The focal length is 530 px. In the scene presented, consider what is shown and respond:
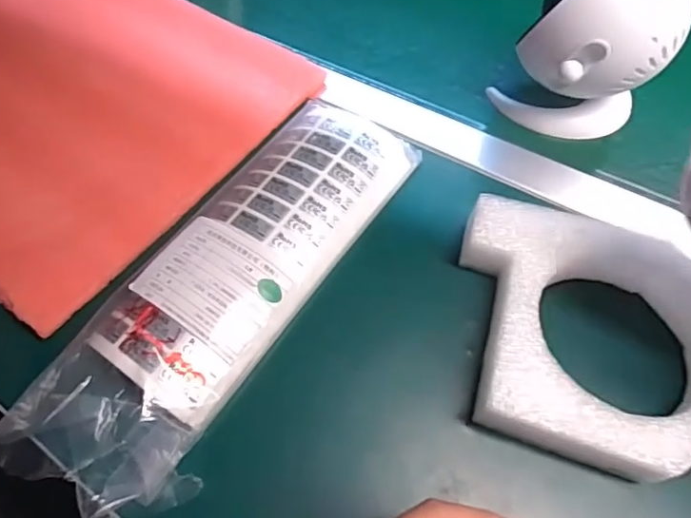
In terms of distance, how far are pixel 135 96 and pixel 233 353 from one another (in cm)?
25.7

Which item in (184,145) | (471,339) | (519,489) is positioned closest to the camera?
(519,489)

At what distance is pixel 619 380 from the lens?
1.167 feet

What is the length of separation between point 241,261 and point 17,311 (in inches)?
6.40

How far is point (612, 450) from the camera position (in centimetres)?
31.4

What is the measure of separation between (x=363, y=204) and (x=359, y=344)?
104mm

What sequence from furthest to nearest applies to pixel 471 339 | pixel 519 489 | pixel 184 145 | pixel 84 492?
pixel 184 145, pixel 471 339, pixel 519 489, pixel 84 492

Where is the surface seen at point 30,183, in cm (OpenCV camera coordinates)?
(-24.3, -5.8, 37.4)

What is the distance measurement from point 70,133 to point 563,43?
38.7 cm

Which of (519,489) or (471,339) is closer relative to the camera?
(519,489)

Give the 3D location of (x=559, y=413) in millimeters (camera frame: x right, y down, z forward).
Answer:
(114, 83, 320)

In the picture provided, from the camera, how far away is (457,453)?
0.347 metres

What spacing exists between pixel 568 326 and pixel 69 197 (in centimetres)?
36.6

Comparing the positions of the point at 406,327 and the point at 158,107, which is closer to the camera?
the point at 406,327

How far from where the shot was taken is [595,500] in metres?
0.334

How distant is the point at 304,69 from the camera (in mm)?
487

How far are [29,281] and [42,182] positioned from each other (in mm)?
78

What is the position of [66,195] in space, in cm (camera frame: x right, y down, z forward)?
(-21.8, -5.0, 38.3)

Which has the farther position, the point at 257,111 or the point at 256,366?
the point at 257,111

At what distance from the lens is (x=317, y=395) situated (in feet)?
1.191

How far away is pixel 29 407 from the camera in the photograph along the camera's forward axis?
331 mm

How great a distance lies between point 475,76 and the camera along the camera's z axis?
49.8 cm

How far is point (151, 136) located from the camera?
1.398ft
